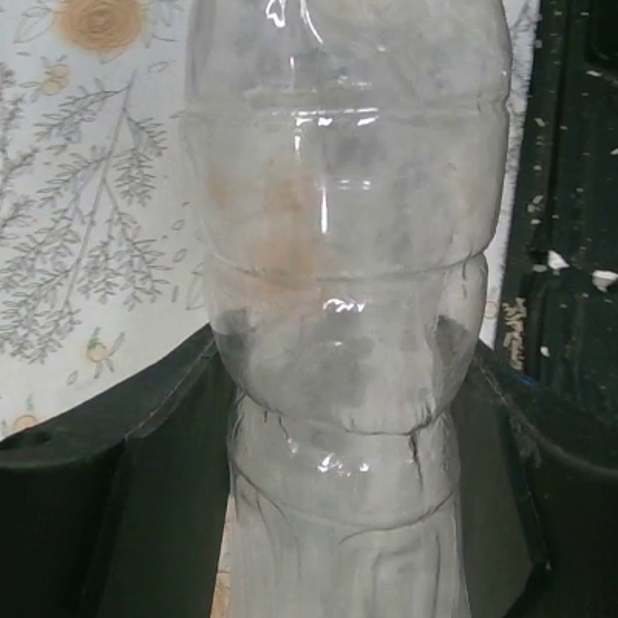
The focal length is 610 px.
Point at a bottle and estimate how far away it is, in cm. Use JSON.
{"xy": [345, 132], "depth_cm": 9.0}
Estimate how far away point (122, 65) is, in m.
0.316
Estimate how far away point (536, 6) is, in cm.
35.5
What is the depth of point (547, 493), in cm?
6.9
